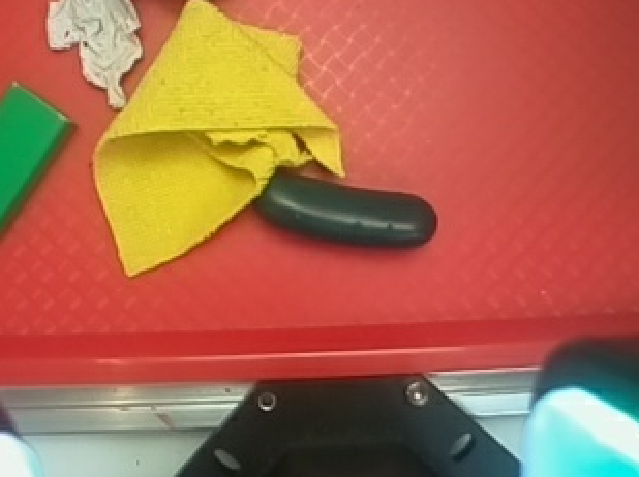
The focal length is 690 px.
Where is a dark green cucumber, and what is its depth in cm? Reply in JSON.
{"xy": [346, 213], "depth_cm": 26.2}
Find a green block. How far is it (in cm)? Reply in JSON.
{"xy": [5, 162], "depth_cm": 27.1}
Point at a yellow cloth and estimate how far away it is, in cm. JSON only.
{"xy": [201, 133], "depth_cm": 26.0}
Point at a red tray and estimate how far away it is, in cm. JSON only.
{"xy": [569, 5], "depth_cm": 29.5}
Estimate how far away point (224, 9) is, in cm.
29.1
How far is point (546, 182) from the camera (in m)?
0.29
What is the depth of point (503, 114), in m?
0.29
